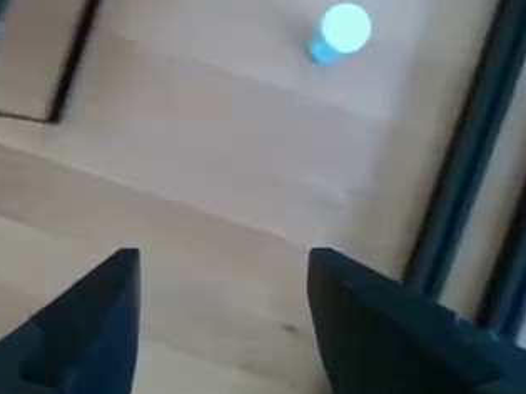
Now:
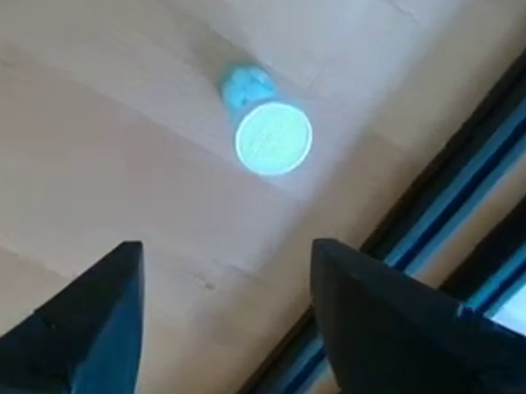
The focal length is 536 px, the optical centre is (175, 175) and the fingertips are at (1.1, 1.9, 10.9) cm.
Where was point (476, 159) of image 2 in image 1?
[500, 58]
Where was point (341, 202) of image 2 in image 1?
[419, 115]
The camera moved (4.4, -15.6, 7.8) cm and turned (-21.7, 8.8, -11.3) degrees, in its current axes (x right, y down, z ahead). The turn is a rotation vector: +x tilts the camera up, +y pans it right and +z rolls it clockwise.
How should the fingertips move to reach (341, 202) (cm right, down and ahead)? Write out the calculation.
Same point in image 1: (419, 115)
Lens distortion: small
Corrected for the turn = (419, 115) rotated by (21.7, -8.8, 11.3) degrees = (372, -53)
Disparity in y = -53 - 202 = -255 px
Pixels from centre = -53 - 175 = -228 px
Depth = (focal length * move down - pixels from centre * move ahead) / disparity = (536 * (-15.6) - (-228) * 7.8) / (-255) = (-8361.6 - (-1778.4)) / (-255) = -6583.2 / (-255) = 25.8 cm
Right of the camera = (x - centre x) * depth / focal length = (341 - 175) * 25.8 / 536 = 8.0 cm
Down from the camera = (y - centre y) * depth / focal length = (202 - 175) * 25.8 / 536 = 1.3 cm
From the fingertips = (right, down, depth) - fingertips = (8.0, 1.3, 25.8) - (1.1, 1.9, 10.9) = (6.9, -0.6, 14.9) cm
Between the fingers? no
